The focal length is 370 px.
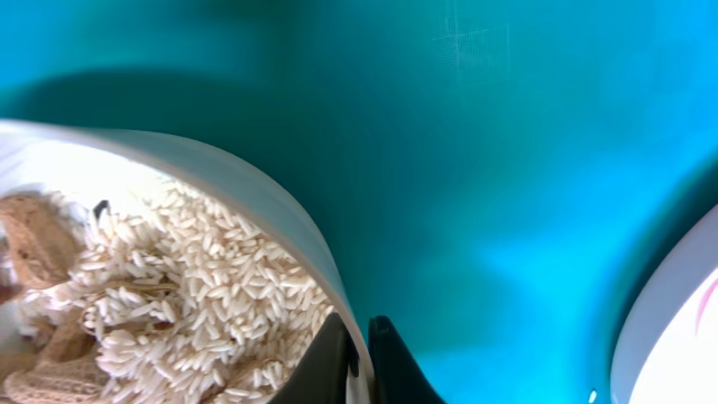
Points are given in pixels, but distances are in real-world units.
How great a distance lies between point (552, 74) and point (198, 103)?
0.303 feet

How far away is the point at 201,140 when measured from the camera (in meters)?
0.096

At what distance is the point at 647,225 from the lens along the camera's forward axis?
0.379 ft

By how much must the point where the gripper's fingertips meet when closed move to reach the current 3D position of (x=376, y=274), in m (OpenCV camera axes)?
(0.006, -0.011, 0.021)

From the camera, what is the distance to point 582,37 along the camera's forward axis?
0.092 m

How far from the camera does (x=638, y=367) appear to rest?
0.377ft

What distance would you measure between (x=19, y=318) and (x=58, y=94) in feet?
0.205

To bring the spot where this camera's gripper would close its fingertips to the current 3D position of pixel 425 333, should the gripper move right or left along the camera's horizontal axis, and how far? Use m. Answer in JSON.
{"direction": "right", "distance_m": 0.024}

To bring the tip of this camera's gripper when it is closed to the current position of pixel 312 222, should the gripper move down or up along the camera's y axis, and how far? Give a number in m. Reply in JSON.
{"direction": "up", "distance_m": 0.028}

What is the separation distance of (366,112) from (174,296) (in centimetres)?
7.2

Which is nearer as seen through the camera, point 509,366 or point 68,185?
point 68,185

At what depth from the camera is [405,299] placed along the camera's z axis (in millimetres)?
121

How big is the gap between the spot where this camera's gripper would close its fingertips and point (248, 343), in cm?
3.2

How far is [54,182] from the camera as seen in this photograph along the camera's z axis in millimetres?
93

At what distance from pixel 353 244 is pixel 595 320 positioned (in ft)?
0.308

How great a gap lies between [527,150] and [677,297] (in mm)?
62

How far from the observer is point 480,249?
0.378 feet

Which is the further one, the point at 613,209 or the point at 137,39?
the point at 613,209

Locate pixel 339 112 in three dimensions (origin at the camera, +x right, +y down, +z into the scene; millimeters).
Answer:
(-5, -24, 96)

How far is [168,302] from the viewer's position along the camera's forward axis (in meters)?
0.099

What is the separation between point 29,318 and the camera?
100mm

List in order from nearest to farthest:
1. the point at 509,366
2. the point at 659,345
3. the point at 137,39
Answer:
1. the point at 137,39
2. the point at 659,345
3. the point at 509,366

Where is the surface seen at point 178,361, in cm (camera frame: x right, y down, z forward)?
(-5.0, 4.4, 10.0)

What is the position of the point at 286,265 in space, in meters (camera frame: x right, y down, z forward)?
(-0.020, 0.017, 0.102)

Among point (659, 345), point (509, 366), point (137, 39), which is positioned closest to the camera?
point (137, 39)

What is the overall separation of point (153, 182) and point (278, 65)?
0.147 feet

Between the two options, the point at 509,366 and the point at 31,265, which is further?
the point at 509,366
